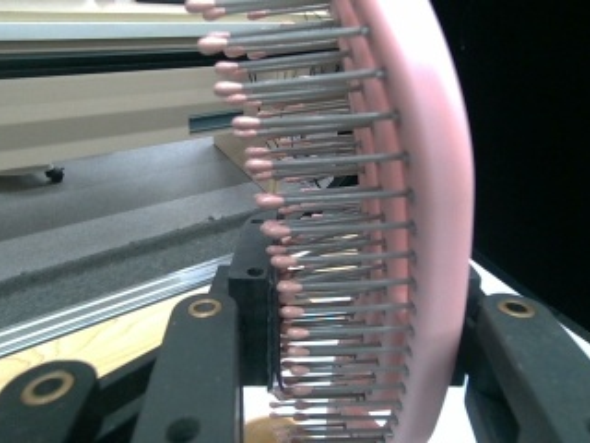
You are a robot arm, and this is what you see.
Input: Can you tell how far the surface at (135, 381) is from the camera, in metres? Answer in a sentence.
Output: Along the camera's viewing axis, the surface at (135, 381) is 0.067 metres out.
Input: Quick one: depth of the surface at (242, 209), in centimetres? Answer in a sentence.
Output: Measured from the camera, the surface at (242, 209) is 168.4 centimetres away.
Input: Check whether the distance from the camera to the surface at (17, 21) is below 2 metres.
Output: yep
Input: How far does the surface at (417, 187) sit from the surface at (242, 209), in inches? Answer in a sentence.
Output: The straight-line distance between the surface at (242, 209) and the surface at (417, 187) is 64.5 inches.
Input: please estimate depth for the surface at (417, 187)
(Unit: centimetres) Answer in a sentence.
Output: The camera sees the surface at (417, 187) at a depth of 6.4 centimetres.
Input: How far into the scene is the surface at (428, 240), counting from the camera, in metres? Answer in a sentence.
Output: The camera is separated from the surface at (428, 240) by 0.066 metres.
